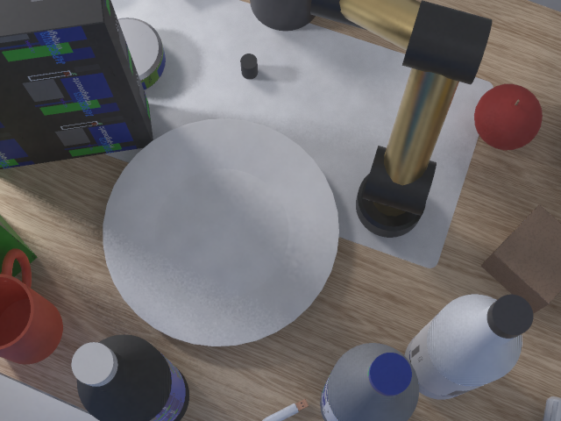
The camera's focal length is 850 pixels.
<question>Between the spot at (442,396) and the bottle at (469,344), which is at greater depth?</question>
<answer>The spot at (442,396).</answer>
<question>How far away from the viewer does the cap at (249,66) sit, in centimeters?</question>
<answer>97.5 cm.</answer>
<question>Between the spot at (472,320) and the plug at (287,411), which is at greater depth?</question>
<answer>The plug at (287,411).</answer>
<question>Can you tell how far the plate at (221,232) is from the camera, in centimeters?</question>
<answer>94.2 cm.</answer>
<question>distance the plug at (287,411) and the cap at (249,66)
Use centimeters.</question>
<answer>39.0 cm.</answer>
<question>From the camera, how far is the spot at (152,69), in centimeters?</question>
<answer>97.0 cm.</answer>
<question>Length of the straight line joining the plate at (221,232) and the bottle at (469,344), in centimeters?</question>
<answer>34.9 cm.</answer>
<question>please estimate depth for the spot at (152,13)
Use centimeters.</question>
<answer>102.7 cm.</answer>
